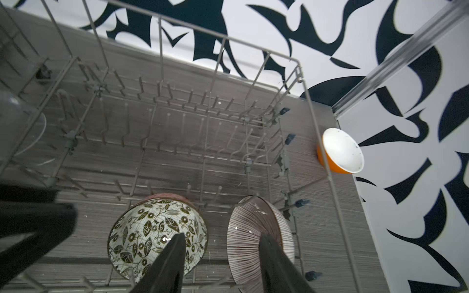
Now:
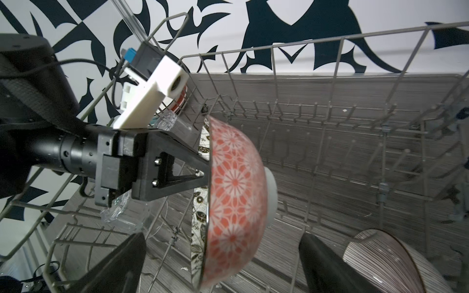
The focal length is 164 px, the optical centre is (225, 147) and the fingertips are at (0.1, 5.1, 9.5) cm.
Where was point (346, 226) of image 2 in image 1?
[228, 195]
